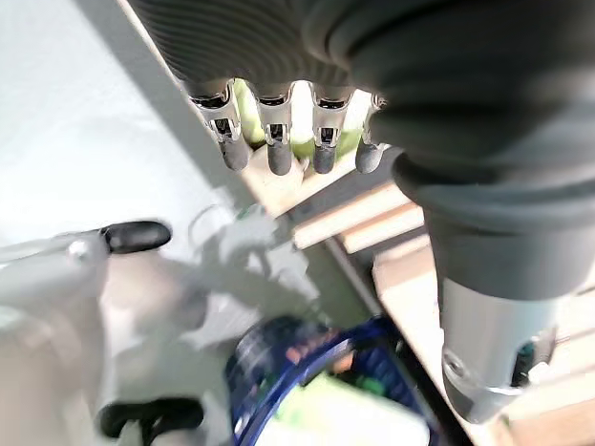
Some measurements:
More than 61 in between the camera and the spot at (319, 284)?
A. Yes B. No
B.
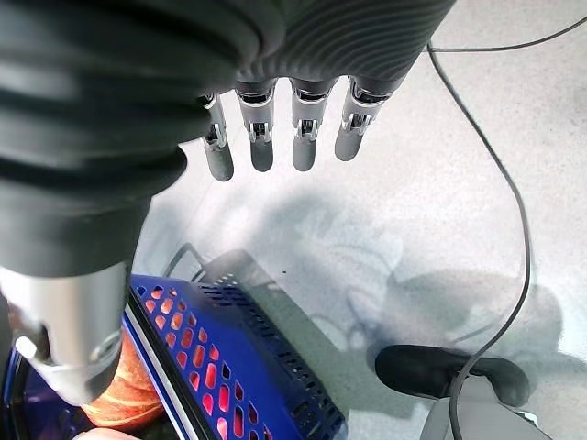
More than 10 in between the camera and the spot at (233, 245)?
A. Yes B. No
A.
